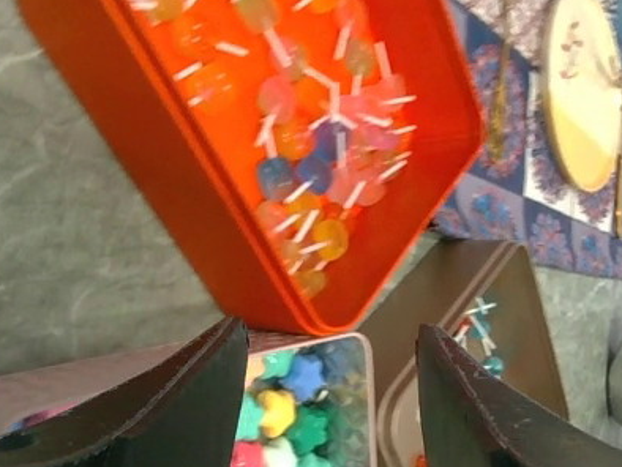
Prompt: What's the distance to pixel [483, 403] from the camera position?
Response: roughly 9.1 centimetres

Prompt: What's the straight distance from pixel [483, 403] over to pixel [109, 226]?
Response: roughly 19.7 centimetres

Prompt: Along the viewing direction, how far away is pixel [517, 209]?
Response: roughly 51.9 centimetres

Prompt: In this picture, how far from the camera is pixel [27, 49]?
Response: roughly 23.3 centimetres

Prompt: Estimate how far from the lens pixel [529, 92] is.
Response: roughly 54.0 centimetres

Prompt: Give the depth of pixel [240, 71] relative to the camera.
Response: roughly 29.9 centimetres

